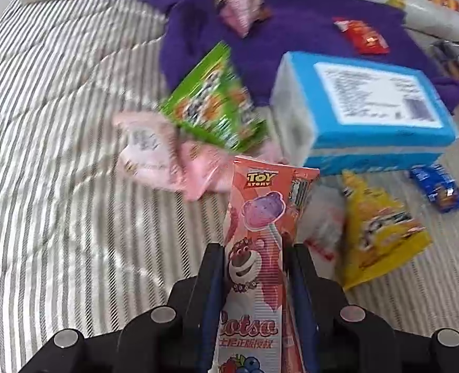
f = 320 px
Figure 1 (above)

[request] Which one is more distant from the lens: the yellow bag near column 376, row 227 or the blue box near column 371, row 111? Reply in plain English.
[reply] Of the two, the yellow bag near column 376, row 227 and the blue box near column 371, row 111, the farther is the blue box.
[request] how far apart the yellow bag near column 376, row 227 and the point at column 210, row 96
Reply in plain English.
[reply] The distance from the yellow bag near column 376, row 227 to the point at column 210, row 96 is 14.5 cm.
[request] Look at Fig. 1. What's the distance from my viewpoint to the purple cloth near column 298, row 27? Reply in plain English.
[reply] The depth of the purple cloth near column 298, row 27 is 37.2 cm.
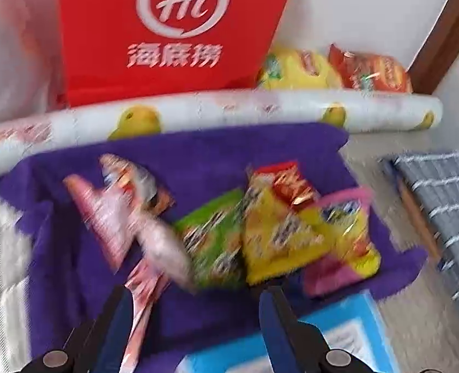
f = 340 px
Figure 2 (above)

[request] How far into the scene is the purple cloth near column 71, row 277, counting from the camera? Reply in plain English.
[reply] The estimated depth of the purple cloth near column 71, row 277 from the camera is 23.9 cm.
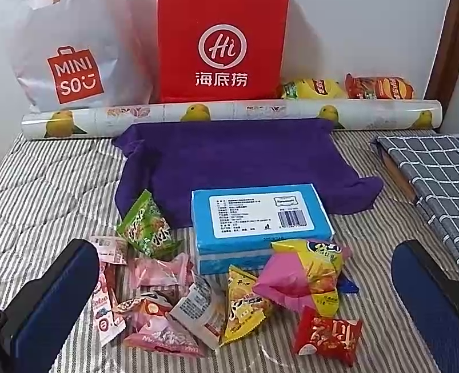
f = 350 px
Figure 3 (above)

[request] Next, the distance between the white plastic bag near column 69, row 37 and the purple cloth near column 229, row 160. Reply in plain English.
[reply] The vector from the white plastic bag near column 69, row 37 to the purple cloth near column 229, row 160 has a length of 34.0 cm.
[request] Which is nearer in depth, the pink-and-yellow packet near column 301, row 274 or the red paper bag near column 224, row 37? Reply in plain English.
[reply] Between the red paper bag near column 224, row 37 and the pink-and-yellow packet near column 301, row 274, the nearer to the camera turns out to be the pink-and-yellow packet.
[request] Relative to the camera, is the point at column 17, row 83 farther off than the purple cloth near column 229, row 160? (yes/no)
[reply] Yes
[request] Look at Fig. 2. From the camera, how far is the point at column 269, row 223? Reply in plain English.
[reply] The distance from the camera to the point at column 269, row 223 is 26.3 cm.
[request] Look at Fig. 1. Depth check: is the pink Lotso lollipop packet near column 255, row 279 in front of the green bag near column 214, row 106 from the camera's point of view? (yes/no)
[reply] Yes
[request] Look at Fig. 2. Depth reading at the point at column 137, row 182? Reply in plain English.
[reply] Along the camera's viewing axis, the point at column 137, row 182 is 25.8 cm out.
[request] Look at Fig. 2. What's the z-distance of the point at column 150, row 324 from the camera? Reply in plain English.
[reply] The camera is separated from the point at column 150, row 324 by 24.1 cm.
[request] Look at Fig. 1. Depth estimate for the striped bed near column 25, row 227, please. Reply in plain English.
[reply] Measured from the camera, the striped bed near column 25, row 227 is 19.3 cm away.
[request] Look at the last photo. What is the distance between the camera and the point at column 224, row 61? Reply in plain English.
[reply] Measured from the camera, the point at column 224, row 61 is 59.9 cm away.
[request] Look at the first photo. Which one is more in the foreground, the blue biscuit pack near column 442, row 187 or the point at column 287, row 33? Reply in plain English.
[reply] Checking the blue biscuit pack near column 442, row 187 against the point at column 287, row 33, the one with less depth is the blue biscuit pack near column 442, row 187.
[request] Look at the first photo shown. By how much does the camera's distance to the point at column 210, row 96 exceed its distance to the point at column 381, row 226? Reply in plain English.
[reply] The range offset of the point at column 210, row 96 beyond the point at column 381, row 226 is 3.3 cm.
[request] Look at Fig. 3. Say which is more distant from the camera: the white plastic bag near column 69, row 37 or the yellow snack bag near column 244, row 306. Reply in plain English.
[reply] As for the white plastic bag near column 69, row 37 and the yellow snack bag near column 244, row 306, the farther away is the white plastic bag.
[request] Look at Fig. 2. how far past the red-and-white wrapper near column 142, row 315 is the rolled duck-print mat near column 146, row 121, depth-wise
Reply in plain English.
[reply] Seen from the camera, the rolled duck-print mat near column 146, row 121 lies further off than the red-and-white wrapper near column 142, row 315 by about 9.3 cm.
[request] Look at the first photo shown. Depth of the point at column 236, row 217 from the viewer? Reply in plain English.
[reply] Looking through the camera, the point at column 236, row 217 is about 12.0 cm away.
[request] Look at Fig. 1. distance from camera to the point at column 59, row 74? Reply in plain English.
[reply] The point at column 59, row 74 sits 27.4 cm from the camera.
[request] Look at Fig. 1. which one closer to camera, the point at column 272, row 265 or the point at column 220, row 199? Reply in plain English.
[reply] Between the point at column 220, row 199 and the point at column 272, row 265, the nearer to the camera turns out to be the point at column 272, row 265.
